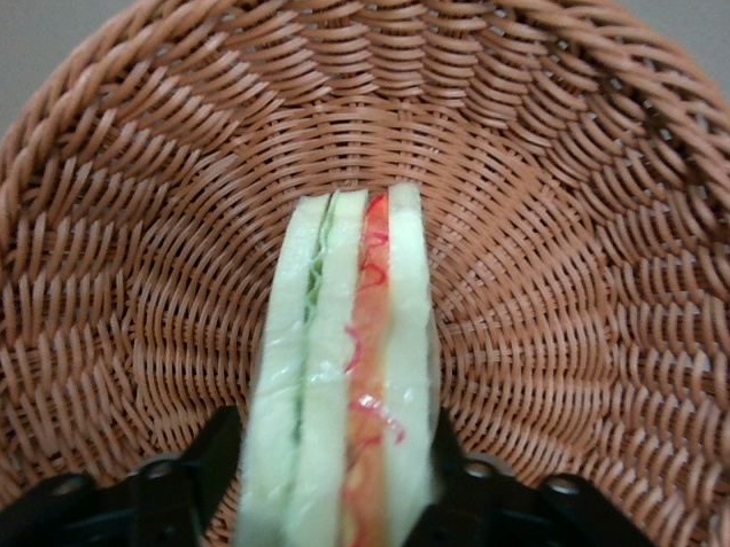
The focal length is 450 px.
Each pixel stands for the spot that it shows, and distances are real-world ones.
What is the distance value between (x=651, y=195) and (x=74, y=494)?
0.638 ft

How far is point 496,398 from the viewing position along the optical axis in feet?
0.643

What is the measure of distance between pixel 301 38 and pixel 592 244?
0.138 meters

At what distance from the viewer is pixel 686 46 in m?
0.184

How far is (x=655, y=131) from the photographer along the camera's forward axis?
14.2cm

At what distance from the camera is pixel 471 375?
0.643ft

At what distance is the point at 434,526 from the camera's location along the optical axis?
85 mm

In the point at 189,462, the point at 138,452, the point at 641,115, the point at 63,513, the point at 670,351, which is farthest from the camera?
the point at 138,452

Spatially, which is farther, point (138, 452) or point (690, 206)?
point (138, 452)

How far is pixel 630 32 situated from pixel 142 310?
209 mm

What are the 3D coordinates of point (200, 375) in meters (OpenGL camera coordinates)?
(-0.075, -0.046, -0.201)

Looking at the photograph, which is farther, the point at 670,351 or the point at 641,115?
the point at 670,351

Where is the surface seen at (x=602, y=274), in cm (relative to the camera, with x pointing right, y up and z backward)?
(9.9, -0.1, -18.4)

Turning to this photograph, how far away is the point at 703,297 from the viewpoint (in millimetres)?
159

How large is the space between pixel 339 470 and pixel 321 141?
127 mm

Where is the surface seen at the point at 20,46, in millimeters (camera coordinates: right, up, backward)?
(-149, 98, -195)

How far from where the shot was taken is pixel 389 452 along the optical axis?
11.2cm

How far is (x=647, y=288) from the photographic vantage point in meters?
0.174

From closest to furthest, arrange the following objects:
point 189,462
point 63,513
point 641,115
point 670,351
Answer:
point 63,513, point 189,462, point 641,115, point 670,351

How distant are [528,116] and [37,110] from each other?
0.170m

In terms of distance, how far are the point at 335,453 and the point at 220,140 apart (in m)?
0.132

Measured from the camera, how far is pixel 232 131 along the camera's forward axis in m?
0.180
